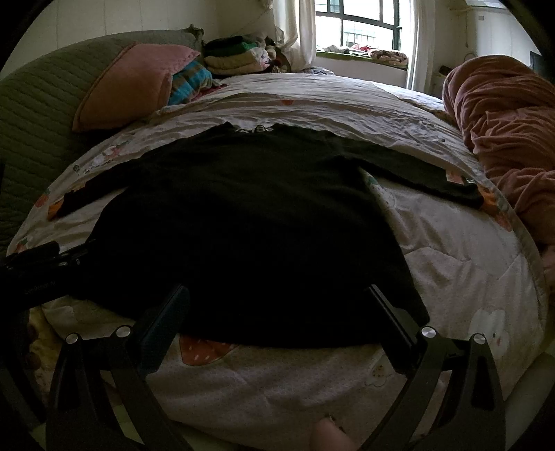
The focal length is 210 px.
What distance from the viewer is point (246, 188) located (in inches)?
11.62

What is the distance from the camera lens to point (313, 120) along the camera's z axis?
1.656 ft

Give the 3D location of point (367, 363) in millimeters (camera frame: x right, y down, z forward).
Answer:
(71, 106, 131)

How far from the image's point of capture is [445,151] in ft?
1.24

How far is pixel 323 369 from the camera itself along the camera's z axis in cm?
13.2

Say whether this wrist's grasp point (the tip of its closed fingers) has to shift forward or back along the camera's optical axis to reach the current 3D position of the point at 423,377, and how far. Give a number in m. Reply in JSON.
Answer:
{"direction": "back", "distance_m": 0.088}

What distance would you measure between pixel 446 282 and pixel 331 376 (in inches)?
6.20

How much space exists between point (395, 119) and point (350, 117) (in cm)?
16.9

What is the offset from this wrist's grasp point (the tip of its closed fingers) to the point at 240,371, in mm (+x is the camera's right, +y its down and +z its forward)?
(-28, 72, 5)

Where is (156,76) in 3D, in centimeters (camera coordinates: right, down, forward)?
(-45.5, -57.8, 56.1)

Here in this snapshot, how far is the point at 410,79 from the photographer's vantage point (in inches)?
69.54

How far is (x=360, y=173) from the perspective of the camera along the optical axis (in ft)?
1.02

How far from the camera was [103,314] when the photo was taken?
15.8 cm

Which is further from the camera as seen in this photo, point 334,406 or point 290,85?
point 290,85

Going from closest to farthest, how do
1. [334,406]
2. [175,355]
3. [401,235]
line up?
[334,406], [175,355], [401,235]

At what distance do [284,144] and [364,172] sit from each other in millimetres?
171

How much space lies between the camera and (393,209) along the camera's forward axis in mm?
244

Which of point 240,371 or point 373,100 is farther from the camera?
point 373,100

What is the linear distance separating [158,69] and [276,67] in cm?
136.9

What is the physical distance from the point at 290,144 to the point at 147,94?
0.62 m

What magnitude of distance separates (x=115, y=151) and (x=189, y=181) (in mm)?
444

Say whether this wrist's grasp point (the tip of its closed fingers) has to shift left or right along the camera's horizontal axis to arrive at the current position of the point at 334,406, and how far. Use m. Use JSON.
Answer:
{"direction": "right", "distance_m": 0.042}

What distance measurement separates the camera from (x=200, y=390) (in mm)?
120

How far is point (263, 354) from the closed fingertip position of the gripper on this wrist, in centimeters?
6.3

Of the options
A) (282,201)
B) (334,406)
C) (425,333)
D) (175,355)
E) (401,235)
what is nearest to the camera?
(425,333)

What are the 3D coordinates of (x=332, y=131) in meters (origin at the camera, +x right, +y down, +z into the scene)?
(0.135, -0.229, 0.456)

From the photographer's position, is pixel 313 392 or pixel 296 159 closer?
pixel 313 392
